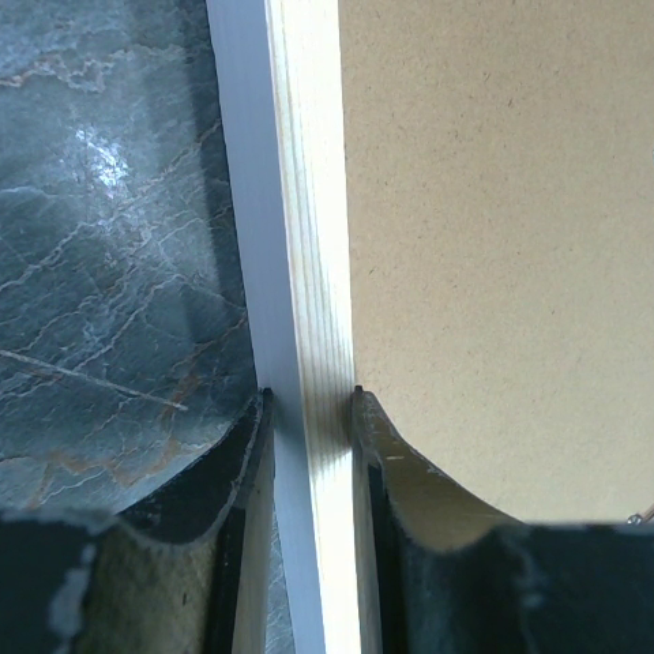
(1) What's the lateral misalignment of the brown backing board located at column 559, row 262 relative to the jaws? A rough figure will do.
Solution: Right by 8 cm.
(2) Is the gripper going to be short of the brown backing board even after moving 4.9 cm in the direction it points? Yes or no?
Solution: Yes.
